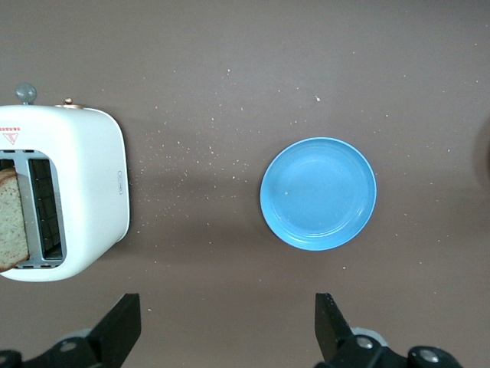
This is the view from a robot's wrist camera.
If the camera had to face the toaster squarely, which way would it rotate, right or left? left
To move the toaster away from the middle of the image, do I slide it left or right? left
